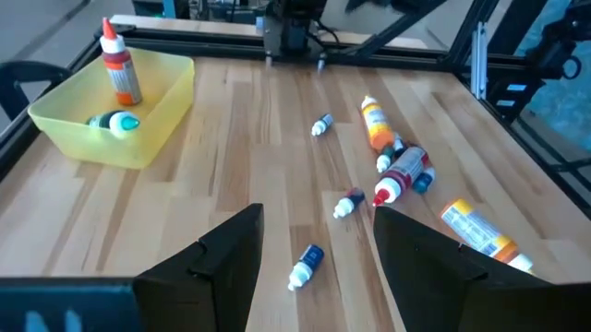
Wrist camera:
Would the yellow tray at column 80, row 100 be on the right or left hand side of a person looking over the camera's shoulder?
Left

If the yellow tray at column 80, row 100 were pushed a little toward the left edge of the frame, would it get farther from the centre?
Yes

